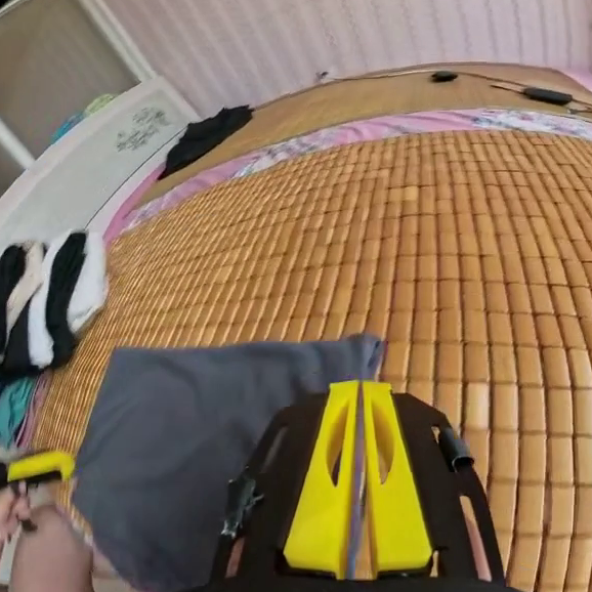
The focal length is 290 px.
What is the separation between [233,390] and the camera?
324 millimetres

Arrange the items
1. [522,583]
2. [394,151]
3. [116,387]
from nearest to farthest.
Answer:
1. [522,583]
2. [116,387]
3. [394,151]

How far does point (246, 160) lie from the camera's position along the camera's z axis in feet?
2.958

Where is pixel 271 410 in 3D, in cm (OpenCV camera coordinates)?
(-2.7, 11.4, 28.1)

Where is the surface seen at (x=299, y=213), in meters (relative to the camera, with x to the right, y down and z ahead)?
(0.003, -0.146, 0.516)

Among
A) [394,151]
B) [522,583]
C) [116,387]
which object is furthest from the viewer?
[394,151]

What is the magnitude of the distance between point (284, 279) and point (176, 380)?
0.206m

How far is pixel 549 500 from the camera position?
4.69 inches

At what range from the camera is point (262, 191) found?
0.662 m

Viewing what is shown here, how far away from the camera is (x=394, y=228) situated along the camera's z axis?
38.3 cm

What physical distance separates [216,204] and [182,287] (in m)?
0.292

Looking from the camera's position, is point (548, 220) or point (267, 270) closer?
point (548, 220)

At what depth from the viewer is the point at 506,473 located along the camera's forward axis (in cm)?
14.9

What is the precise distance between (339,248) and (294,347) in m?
0.161

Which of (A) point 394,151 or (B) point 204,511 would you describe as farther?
(A) point 394,151

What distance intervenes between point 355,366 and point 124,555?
39.8cm

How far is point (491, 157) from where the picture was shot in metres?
0.426

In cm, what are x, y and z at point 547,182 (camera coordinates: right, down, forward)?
(36.7, -21.2, 33.7)

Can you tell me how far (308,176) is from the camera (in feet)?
1.976

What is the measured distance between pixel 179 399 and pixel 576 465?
44.1cm

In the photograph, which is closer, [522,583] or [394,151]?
[522,583]

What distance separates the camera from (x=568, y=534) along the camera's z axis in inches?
3.70

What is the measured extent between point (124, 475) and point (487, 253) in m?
0.557
